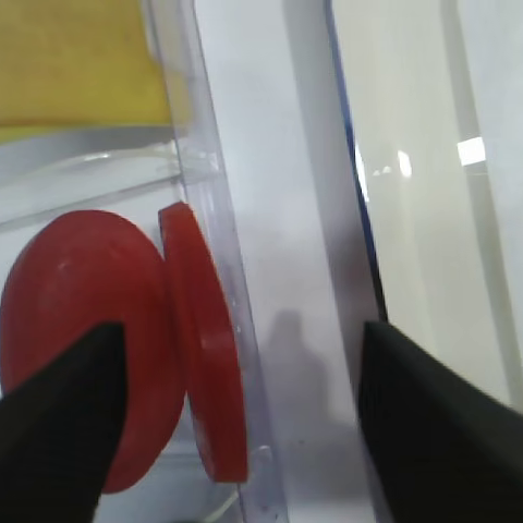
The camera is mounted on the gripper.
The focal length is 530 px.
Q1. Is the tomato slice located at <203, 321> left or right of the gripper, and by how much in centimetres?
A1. left: 1.0

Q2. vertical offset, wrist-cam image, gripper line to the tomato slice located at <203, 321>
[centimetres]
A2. up: 0.5

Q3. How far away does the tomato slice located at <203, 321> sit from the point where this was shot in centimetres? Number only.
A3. 12.6

